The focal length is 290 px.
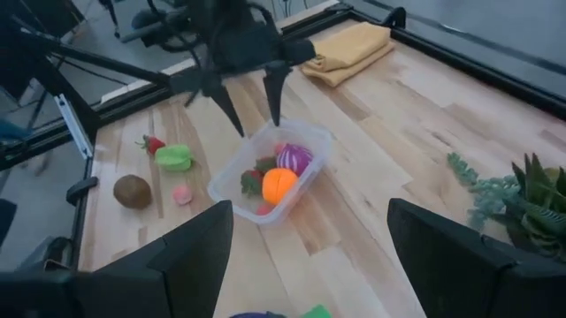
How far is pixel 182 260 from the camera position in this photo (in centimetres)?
6.6

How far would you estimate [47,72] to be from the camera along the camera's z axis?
594mm

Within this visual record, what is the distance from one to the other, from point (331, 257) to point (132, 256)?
31.4 cm

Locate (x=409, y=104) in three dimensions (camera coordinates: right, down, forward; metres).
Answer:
(0.217, -0.098, 0.500)

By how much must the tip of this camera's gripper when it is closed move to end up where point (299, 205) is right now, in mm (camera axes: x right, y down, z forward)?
(11, 45, 303)

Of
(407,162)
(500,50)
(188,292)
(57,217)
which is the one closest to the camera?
(188,292)

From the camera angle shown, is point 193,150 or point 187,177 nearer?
point 187,177

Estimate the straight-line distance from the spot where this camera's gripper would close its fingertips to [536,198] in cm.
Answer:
24.5

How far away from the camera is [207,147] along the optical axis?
1.809 feet

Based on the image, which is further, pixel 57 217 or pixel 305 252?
pixel 57 217

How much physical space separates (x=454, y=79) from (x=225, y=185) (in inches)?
17.44

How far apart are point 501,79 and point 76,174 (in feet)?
2.678

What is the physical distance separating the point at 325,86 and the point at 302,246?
357 millimetres

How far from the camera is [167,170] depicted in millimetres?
534

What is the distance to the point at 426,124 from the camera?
458mm

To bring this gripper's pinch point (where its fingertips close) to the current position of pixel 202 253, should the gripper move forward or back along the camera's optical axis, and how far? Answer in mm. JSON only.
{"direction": "back", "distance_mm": 33}

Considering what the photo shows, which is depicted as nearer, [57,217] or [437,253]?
[437,253]

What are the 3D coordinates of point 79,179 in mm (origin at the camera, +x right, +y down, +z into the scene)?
(-419, 39, 581)

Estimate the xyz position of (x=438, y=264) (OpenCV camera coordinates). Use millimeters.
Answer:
(42, 28, 77)

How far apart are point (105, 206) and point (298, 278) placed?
0.378 m

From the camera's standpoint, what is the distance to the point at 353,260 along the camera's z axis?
340mm

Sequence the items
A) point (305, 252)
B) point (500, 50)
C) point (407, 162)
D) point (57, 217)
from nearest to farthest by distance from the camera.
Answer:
1. point (305, 252)
2. point (407, 162)
3. point (57, 217)
4. point (500, 50)

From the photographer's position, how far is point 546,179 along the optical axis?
237 mm

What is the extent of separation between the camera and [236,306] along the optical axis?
1.103 ft

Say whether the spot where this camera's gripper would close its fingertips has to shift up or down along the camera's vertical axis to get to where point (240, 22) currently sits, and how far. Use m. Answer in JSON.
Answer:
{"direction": "up", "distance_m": 0.178}

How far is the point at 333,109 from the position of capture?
0.540m

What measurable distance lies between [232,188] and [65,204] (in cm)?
36.0
